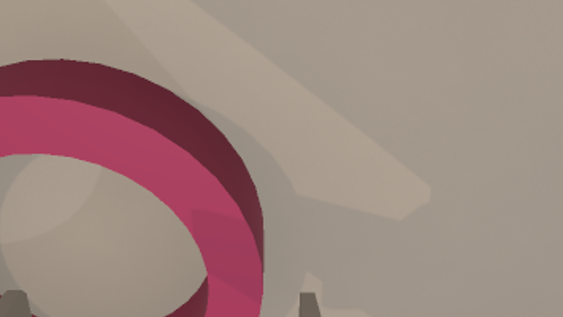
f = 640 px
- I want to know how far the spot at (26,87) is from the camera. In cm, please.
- approximately 14.2 centimeters
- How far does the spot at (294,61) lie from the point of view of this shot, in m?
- approximately 0.160 meters
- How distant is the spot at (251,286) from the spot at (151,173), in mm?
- approximately 40 millimeters
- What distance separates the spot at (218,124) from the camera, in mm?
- approximately 168 millimeters
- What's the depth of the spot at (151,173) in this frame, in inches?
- approximately 5.8 inches
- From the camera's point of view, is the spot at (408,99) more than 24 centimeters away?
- no
